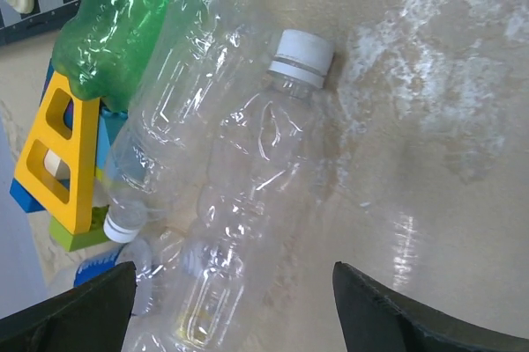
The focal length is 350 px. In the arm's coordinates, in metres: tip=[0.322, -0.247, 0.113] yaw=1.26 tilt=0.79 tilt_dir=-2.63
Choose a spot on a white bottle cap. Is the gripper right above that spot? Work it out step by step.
White bottle cap: at (301, 47)
Where the gripper would land: (327, 212)
Error right in the image ≈ -0.009 m
Error up in the image ≈ 0.095 m
Image right, in the arm's axes = (cos(yaw), sin(yaw)) = (cos(1.26), sin(1.26)) = (0.306, 0.952)
Image up, in the arm's axes = (-sin(yaw), cos(yaw)) = (-0.952, 0.306)
Move = error right * image right + error up * image up = -0.009 * (0.306, 0.952) + 0.095 * (-0.952, 0.306) = (-0.093, 0.021) m
Target = tip + move = (0.322, -0.247) + (-0.093, 0.021) = (0.229, -0.226) m
Length of the move = sqrt((-0.093)^2 + 0.021^2) = 0.095 m
Lined up (within 0.02 m)? 0.095 >= 0.02, so no
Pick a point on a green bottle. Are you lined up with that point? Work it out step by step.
Green bottle: at (102, 48)
Where the gripper would land: (327, 212)
Error right in the image ≈ -0.131 m
Error up in the image ≈ 0.099 m
Image right, in the arm's axes = (cos(yaw), sin(yaw)) = (cos(1.26), sin(1.26)) = (0.306, 0.952)
Image up, in the arm's axes = (-sin(yaw), cos(yaw)) = (-0.952, 0.306)
Move = error right * image right + error up * image up = -0.131 * (0.306, 0.952) + 0.099 * (-0.952, 0.306) = (-0.134, -0.094) m
Target = tip + move = (0.322, -0.247) + (-0.134, -0.094) = (0.188, -0.341) m
Length of the move = sqrt((-0.134)^2 + (-0.094)^2) = 0.164 m
Lined up (within 0.02 m)? 0.164 >= 0.02, so no
